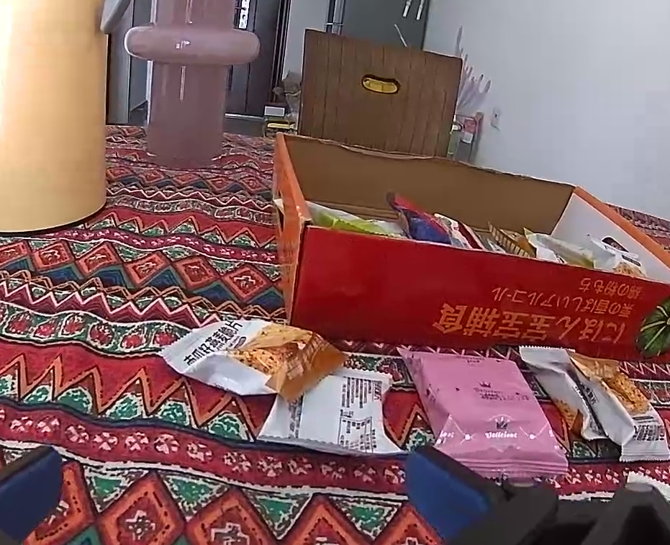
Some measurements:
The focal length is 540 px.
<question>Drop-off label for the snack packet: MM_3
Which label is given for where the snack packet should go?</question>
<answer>The snack packet should go to MM_3.</answer>
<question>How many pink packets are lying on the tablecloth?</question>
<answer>There is one pink packet lying on the tablecloth.</answer>
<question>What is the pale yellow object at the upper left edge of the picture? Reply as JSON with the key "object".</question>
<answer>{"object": "pale yellow cylindrical jug"}</answer>
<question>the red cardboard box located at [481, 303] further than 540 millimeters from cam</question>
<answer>No</answer>
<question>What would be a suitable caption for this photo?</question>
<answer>An open red box of snack packets sits on a patterned tablecloth with more packets lying in front of it.</answer>
